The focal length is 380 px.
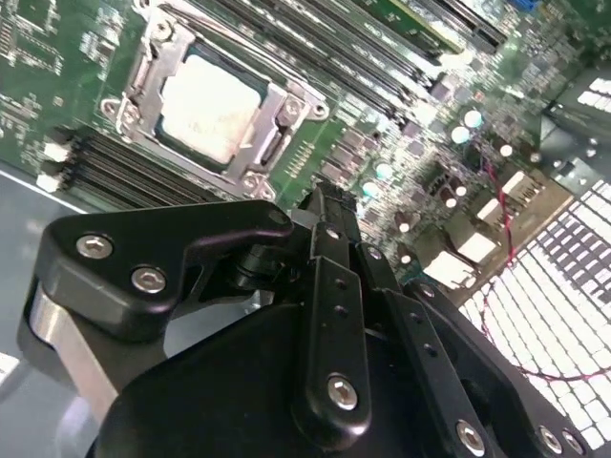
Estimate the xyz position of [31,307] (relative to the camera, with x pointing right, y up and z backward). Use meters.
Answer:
(-0.052, -0.015, -0.072)

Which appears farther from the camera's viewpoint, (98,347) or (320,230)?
(320,230)

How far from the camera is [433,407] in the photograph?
2.67 inches

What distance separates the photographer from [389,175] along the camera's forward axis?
0.654 ft

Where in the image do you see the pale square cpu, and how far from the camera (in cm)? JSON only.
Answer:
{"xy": [211, 106], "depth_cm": 18.6}

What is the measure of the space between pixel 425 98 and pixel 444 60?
0.057 ft

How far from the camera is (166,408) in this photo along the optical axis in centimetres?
5.4

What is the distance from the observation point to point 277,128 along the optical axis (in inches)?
7.58

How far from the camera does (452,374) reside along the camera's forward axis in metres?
0.080

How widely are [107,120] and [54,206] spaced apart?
0.060m

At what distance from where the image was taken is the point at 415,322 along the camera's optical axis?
91 millimetres

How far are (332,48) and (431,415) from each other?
0.525 ft

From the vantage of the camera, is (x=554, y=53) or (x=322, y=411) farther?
(x=554, y=53)

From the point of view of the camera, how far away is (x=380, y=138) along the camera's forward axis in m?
0.198

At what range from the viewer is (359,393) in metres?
0.064

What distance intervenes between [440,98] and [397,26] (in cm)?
3.7

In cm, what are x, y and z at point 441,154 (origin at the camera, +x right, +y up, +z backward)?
(7.3, 3.9, -20.0)

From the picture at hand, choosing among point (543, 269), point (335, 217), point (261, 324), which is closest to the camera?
point (261, 324)
